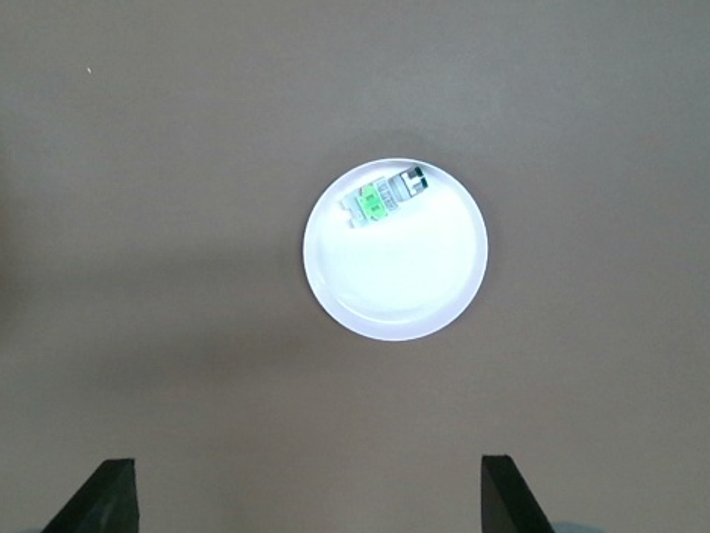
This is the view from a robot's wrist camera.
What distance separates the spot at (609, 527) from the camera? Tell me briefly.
65.8 cm, roughly.

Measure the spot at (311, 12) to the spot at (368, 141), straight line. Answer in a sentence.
The distance is about 13.6 cm.

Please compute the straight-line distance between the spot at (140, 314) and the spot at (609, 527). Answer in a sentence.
It comes to 56.6 cm.

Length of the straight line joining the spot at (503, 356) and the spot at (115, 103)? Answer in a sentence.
It's about 47.5 cm.

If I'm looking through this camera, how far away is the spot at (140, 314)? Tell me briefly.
Roughly 61.3 cm.

